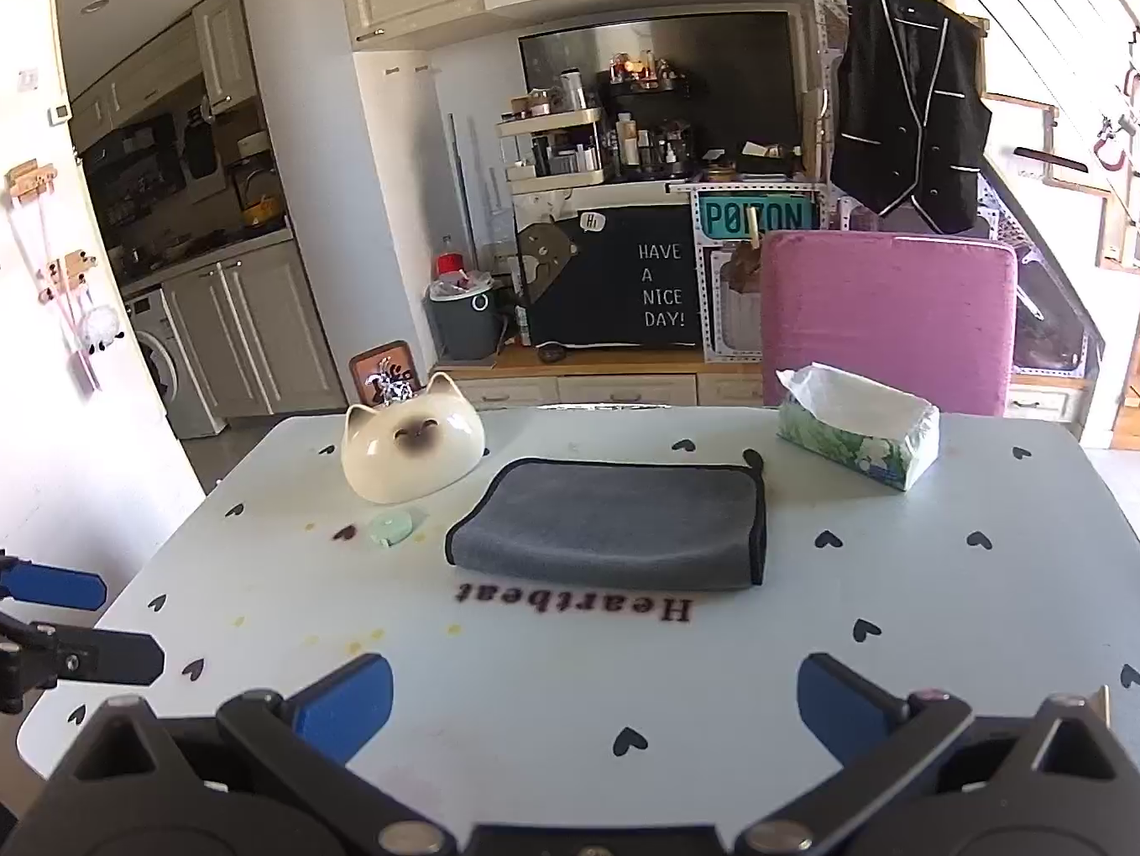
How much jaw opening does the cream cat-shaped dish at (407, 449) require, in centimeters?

11.3cm

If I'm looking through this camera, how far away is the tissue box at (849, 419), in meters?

0.607m

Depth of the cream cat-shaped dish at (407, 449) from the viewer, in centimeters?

67.5cm

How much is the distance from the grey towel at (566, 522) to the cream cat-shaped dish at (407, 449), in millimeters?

206mm

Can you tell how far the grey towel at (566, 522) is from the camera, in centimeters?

62.0cm

